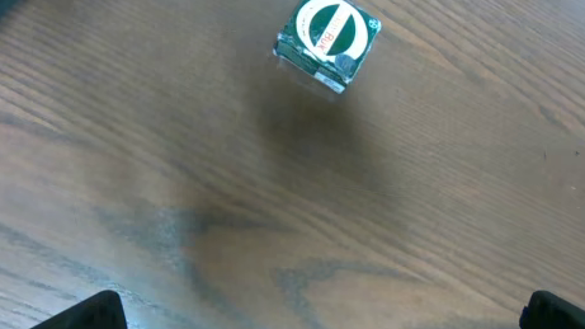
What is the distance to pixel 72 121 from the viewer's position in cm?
27.2

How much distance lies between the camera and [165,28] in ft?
0.996

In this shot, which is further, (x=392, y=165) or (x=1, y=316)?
(x=392, y=165)

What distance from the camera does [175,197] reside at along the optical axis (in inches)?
10.82

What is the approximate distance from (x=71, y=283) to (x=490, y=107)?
34.6 centimetres

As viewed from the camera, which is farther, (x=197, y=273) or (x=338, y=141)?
(x=338, y=141)

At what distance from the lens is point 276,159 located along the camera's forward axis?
0.298m

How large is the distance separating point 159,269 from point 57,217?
68mm

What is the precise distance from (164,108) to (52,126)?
68 millimetres

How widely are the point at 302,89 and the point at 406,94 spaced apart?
0.090m

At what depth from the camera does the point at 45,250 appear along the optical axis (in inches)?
9.84

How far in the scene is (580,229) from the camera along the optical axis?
1.135ft

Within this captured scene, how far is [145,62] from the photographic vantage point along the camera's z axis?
29.4cm

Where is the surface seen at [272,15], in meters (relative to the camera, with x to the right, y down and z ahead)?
(-0.015, -0.116, 0.327)

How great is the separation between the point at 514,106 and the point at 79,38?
355mm

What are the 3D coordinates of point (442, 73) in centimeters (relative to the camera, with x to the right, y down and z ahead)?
(13.1, -8.0, 35.3)

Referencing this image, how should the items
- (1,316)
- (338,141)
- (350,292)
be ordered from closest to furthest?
1. (1,316)
2. (350,292)
3. (338,141)

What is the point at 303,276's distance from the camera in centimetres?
28.1

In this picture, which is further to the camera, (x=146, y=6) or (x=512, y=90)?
(x=512, y=90)

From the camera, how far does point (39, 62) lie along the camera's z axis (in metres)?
0.277

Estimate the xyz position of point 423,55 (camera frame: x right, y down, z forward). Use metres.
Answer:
(0.114, -0.095, 0.352)

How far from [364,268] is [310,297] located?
4.5cm

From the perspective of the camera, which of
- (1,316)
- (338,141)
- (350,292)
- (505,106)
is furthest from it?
(505,106)
